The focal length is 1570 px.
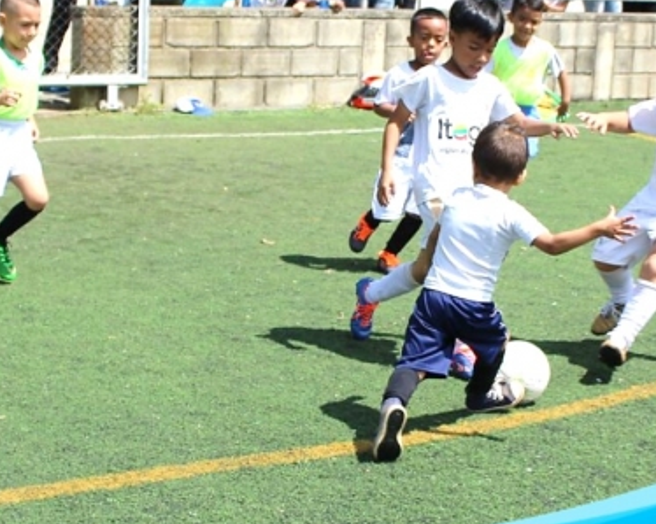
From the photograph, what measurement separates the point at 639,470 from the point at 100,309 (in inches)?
114

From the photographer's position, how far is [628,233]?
18.2 feet

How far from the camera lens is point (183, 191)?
33.9 ft

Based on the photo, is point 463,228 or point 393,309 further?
point 393,309

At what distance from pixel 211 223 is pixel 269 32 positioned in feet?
16.6

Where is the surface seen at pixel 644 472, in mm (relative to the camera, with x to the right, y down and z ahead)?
(1085, 721, 5446)

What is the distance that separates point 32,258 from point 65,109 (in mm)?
5485

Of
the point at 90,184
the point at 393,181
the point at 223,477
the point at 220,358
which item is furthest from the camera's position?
the point at 90,184

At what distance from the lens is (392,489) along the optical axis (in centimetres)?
514

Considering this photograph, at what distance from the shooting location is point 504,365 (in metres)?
5.96

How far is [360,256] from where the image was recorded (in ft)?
28.8

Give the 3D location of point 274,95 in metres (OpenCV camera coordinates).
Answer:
(-0.49, -1.53, 14.30)

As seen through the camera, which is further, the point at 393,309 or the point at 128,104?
the point at 128,104

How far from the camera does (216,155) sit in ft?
38.6

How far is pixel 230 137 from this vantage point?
12612 millimetres

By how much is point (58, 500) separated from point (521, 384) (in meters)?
1.92

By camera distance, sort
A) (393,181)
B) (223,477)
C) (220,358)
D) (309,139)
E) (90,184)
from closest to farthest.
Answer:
(223,477) < (220,358) < (393,181) < (90,184) < (309,139)

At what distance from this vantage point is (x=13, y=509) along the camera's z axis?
483 cm

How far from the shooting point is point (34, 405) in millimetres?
5880

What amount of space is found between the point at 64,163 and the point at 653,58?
7595 mm

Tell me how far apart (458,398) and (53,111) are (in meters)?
8.08

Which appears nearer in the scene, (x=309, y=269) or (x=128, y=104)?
(x=309, y=269)

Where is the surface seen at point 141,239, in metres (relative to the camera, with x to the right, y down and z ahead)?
(-1.07, -0.13, 8.91)
